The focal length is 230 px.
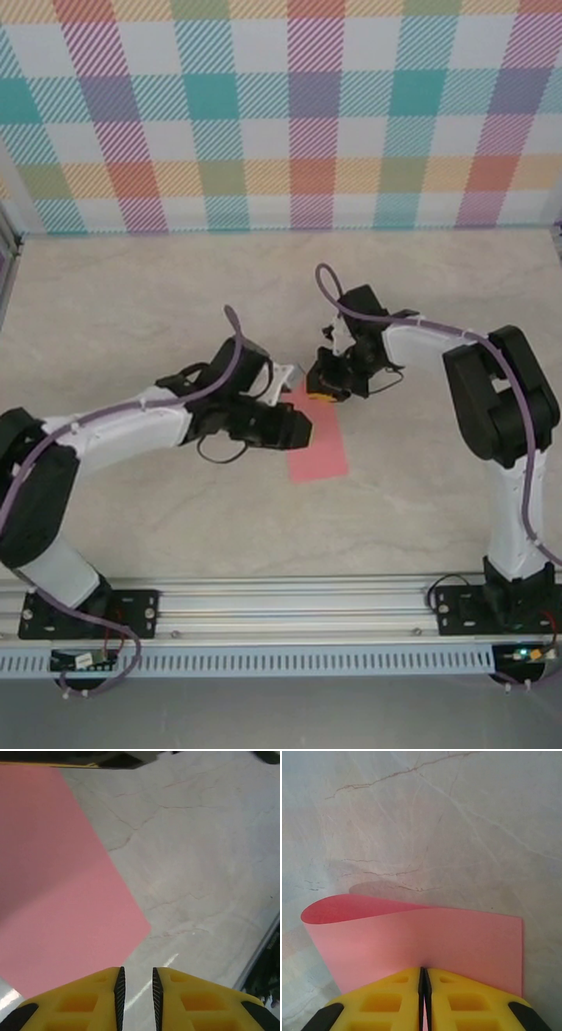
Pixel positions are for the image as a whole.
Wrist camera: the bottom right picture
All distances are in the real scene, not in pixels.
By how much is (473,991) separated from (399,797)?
6.3 centimetres

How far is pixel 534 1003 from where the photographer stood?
0.067m

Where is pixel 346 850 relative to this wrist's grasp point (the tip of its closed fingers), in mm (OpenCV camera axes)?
(-33, -52, 3)

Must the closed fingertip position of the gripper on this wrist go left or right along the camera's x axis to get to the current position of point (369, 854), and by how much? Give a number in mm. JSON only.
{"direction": "left", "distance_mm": 21}

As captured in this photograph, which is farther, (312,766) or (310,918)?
(310,918)

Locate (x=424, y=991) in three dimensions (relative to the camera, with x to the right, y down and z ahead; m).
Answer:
(0.001, 0.035, 0.080)

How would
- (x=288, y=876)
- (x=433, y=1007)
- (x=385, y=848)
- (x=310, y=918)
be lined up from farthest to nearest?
(x=288, y=876)
(x=310, y=918)
(x=385, y=848)
(x=433, y=1007)

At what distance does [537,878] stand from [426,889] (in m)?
0.034

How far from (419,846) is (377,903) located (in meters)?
0.033

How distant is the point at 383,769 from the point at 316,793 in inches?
1.60

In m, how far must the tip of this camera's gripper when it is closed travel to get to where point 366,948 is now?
0.029

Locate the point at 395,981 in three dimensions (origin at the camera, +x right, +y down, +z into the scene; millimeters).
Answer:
(-9, 30, 76)

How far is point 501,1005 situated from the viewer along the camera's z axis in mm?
60

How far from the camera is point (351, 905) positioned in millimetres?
102

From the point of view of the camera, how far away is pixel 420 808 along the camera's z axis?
2.62 inches

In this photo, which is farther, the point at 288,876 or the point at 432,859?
the point at 288,876

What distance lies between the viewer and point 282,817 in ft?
0.390

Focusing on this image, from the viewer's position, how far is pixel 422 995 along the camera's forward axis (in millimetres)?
74

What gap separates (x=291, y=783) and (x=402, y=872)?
0.070 metres

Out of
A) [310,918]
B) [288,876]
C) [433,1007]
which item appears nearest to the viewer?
[433,1007]

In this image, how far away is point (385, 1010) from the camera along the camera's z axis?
2.78 inches

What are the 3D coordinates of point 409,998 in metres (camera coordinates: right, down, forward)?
(-0.003, 0.031, 0.065)

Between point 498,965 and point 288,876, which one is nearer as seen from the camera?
point 498,965

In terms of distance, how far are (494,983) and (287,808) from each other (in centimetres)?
12.1

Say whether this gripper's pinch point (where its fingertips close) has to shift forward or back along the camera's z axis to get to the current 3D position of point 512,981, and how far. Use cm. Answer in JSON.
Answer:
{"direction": "back", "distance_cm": 2.4}

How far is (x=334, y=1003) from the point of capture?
0.205 feet

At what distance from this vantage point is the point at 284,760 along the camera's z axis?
9.9cm
